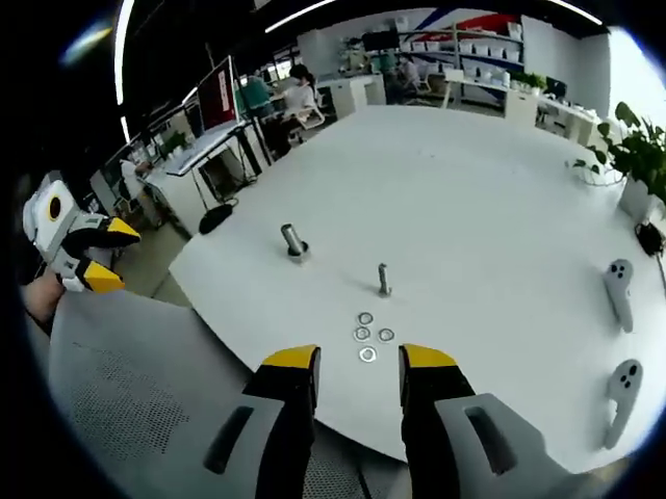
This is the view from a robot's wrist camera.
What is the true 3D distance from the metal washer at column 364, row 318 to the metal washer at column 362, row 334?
2.1 centimetres
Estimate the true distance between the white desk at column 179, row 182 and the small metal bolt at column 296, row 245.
189.6 centimetres
